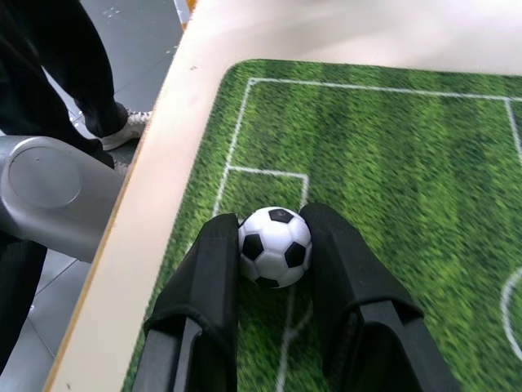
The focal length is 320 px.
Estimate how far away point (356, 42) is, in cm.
14.9
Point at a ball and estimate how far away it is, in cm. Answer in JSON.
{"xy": [274, 234], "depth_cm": 8.0}
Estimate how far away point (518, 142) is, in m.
0.112
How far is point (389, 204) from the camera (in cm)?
10.5
